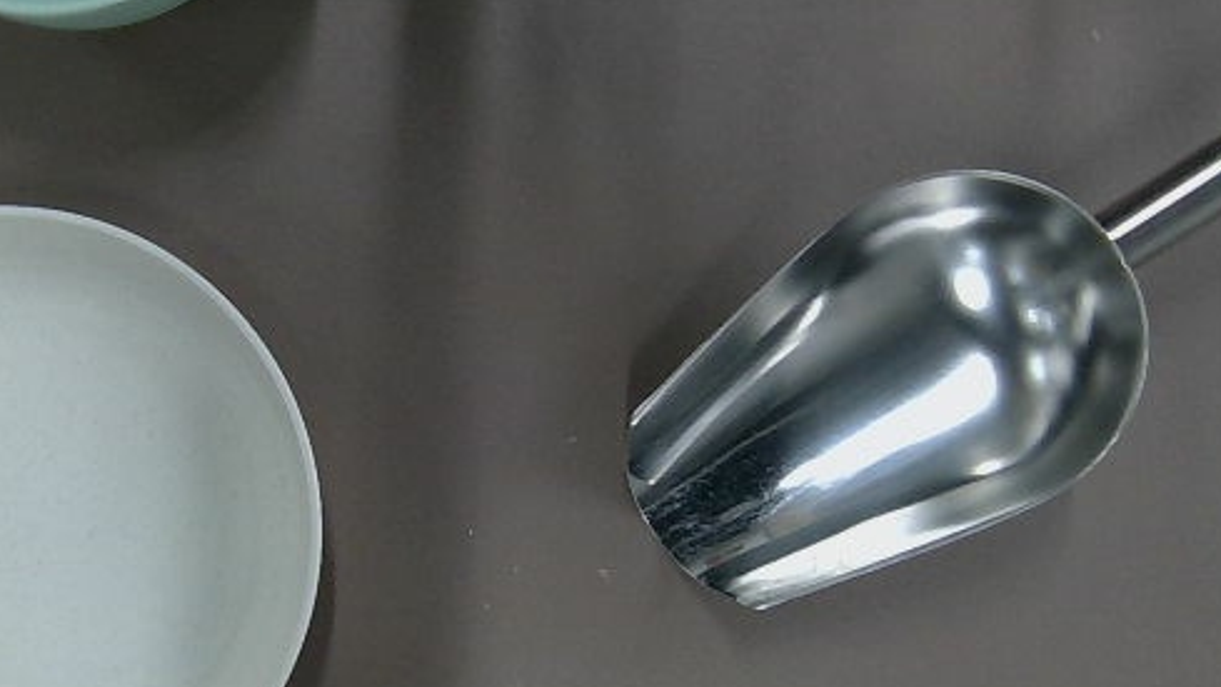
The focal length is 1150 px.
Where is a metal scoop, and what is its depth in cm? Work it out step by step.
Location: (895, 380)
Opposite edges: (920, 180), (1042, 503)
Size in pixels = √((1042 − 920)² + (503 − 180)²) = 345 px
Actual size ≈ 9.5 cm
Depth = focal length × actual size / size in pixels = 1150 × 9.5 / 345 = 31.7 cm
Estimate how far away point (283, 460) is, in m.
0.36
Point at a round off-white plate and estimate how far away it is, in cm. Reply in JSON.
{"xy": [3, 528], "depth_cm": 37.3}
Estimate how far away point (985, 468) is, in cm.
33.1
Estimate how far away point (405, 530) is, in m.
0.37
